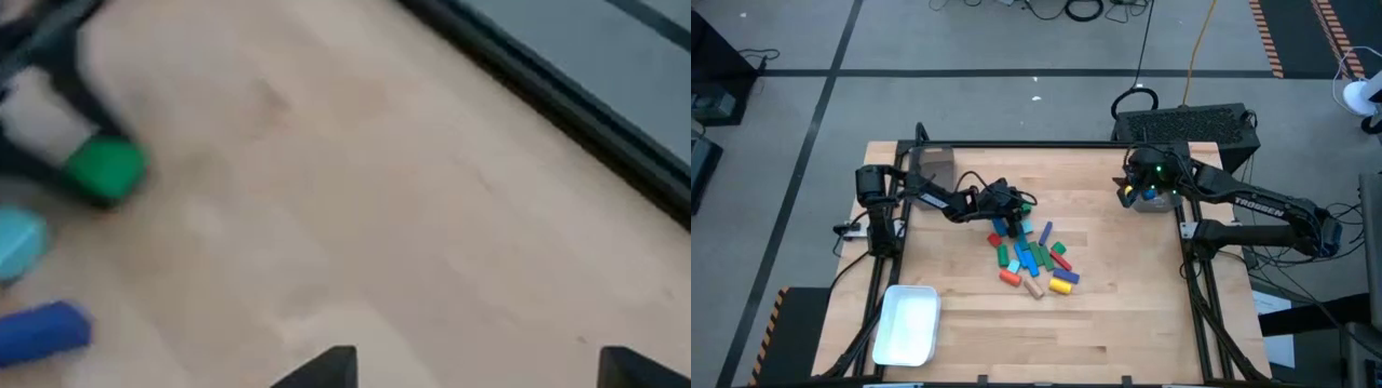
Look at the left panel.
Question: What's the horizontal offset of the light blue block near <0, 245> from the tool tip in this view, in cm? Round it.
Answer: 23 to the left

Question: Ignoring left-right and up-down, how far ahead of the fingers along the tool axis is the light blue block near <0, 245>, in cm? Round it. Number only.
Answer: 20

